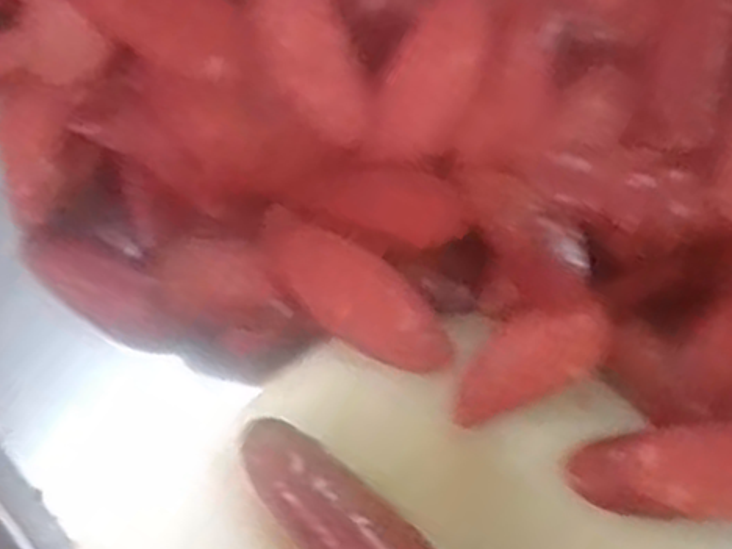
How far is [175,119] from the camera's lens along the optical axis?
20.79 inches

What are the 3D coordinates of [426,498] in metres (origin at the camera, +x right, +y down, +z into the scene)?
(0.024, 0.089, 0.447)

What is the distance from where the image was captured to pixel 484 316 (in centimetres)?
48.2

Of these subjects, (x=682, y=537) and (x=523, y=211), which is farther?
(x=523, y=211)

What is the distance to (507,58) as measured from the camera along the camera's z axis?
1.550 ft

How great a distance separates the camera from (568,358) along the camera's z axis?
461 millimetres

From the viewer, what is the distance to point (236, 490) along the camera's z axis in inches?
17.43

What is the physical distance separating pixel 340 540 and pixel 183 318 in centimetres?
13.9

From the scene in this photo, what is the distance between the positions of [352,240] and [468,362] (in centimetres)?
7.3

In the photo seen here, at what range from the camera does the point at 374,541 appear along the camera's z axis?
0.400 m

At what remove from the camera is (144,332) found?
0.508 m

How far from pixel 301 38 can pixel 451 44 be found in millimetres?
67

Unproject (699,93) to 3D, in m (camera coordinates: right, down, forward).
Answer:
(0.134, -0.073, 0.448)

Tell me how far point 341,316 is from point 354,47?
0.114 meters

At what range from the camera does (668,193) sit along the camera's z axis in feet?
1.464

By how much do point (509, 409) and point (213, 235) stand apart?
154 millimetres

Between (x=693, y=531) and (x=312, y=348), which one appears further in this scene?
(x=312, y=348)

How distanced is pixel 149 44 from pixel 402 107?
12.3cm

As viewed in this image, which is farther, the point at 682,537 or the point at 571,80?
the point at 571,80

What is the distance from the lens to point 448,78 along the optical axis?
1.571 ft

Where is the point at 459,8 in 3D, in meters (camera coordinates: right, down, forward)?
(0.040, -0.110, 0.479)
